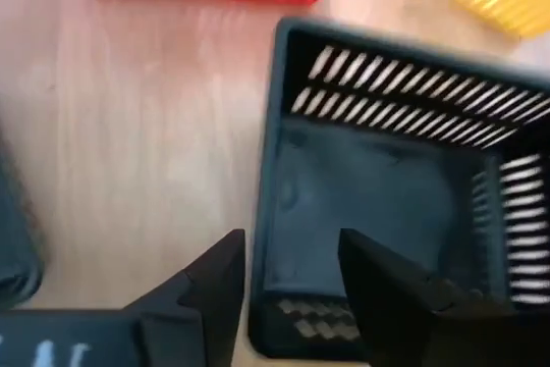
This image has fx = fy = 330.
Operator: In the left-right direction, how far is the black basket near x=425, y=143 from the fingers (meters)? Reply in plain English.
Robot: Lining my fingers up with the black basket near x=425, y=143 takes a sideways move of 0.077 meters to the right.
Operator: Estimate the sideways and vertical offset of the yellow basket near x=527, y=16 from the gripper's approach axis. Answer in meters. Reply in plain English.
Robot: To center the yellow basket near x=527, y=16 on the tool axis, the gripper moves 0.147 meters to the right and 0.081 meters up.
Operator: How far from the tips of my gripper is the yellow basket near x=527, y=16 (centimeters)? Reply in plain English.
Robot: The yellow basket near x=527, y=16 is located 20.6 centimeters from the end effector's fingertips.
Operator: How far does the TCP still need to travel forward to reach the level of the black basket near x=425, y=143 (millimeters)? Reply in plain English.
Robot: Counting only the direction the gripper points, the black basket near x=425, y=143 is ahead of the jaw tips by 75 millimeters.
